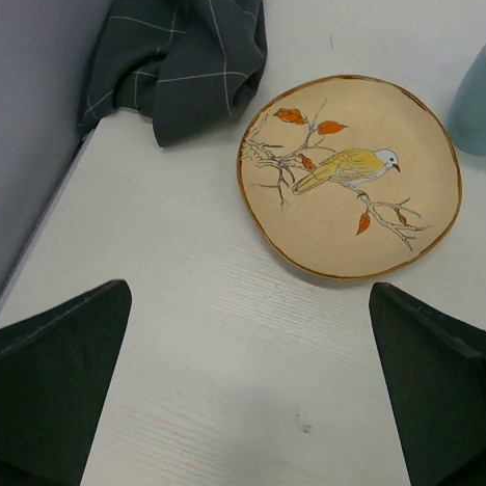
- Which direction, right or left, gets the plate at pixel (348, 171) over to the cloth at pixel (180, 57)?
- left
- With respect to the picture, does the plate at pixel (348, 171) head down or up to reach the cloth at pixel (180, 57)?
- up
